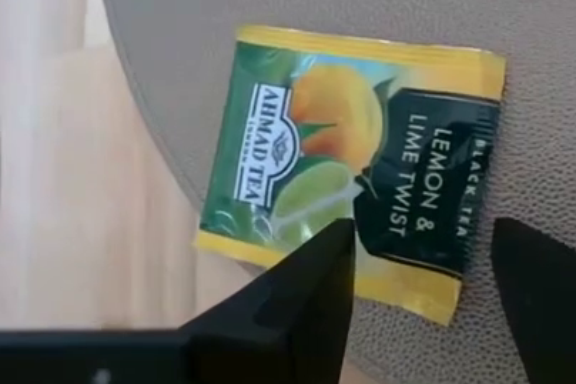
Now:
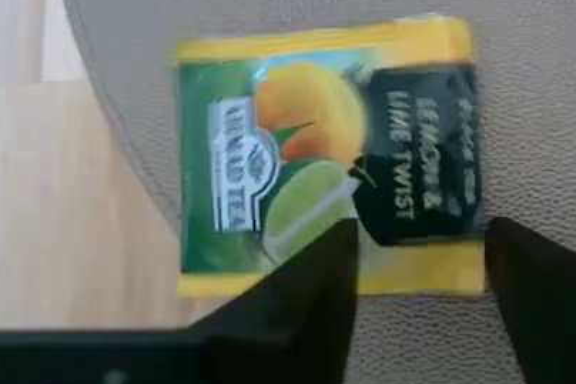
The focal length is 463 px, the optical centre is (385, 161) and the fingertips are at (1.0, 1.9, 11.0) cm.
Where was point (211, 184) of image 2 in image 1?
[239, 156]
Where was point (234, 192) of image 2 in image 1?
[255, 169]
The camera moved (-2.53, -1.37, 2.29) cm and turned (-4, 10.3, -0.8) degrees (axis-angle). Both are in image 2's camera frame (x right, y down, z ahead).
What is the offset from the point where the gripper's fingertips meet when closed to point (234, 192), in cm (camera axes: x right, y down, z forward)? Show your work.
Same point in image 1: (255, 169)
Lens distortion: small
Corrected for the turn = (255, 169) rotated by (4, -10.3, 0.8) degrees = (159, 133)
Parallax in x = 159 - 234 = -75 px
Pixels from centre = 159 - 385 = -226 px
Depth = (focal length · move right - pixels from centre · move ahead) / parallax = (463 · (-2.53) - (-226) · 2.29) / (-75) = (-1171.39 - (-517.54)) / (-75) = -653.85 / (-75) = 8.7 cm
Right of the camera = (x - centre x) · depth / focal length = (234 - 385) · 8.7 / 463 = -2.8 cm
Down from the camera = (y - centre y) · depth / focal length = (192 - 161) · 8.7 / 463 = 0.6 cm
Offset = (right, down, depth) - fingertips = (-2.8, 0.6, 8.7) - (1.0, 1.9, 11.0) = (-3.8, -1.3, -2.3) cm
Between the fingers? no
